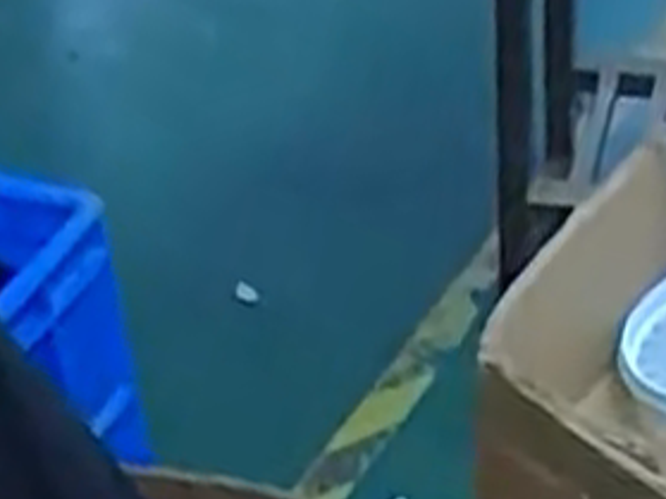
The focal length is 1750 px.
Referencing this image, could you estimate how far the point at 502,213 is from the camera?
151.8 cm

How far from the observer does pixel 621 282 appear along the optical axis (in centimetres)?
48.0

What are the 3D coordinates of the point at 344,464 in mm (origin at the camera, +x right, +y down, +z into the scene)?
(10, 181, 1471)

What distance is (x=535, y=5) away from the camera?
4.488 feet

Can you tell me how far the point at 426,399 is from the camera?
1.437m

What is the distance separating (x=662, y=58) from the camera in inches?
58.01

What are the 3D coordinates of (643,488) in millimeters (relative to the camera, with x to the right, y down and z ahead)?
(70, 54, 390)

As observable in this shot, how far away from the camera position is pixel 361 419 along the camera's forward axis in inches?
59.15

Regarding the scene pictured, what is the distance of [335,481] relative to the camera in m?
1.467

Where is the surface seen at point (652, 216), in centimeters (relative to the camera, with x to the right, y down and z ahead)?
(9.0, -0.9, 48.7)

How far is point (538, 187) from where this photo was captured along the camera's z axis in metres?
1.455

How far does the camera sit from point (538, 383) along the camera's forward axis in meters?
0.415
